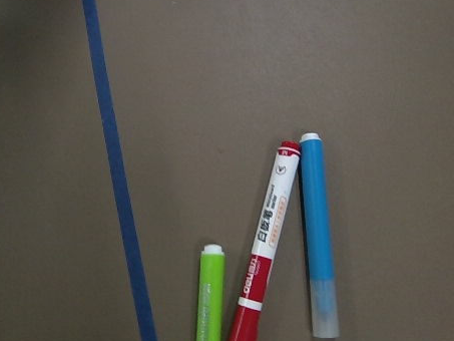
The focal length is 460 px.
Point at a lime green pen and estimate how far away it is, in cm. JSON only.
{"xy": [211, 261], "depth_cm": 29.6}
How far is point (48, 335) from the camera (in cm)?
30.2
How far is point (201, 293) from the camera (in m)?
0.29
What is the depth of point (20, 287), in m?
0.31
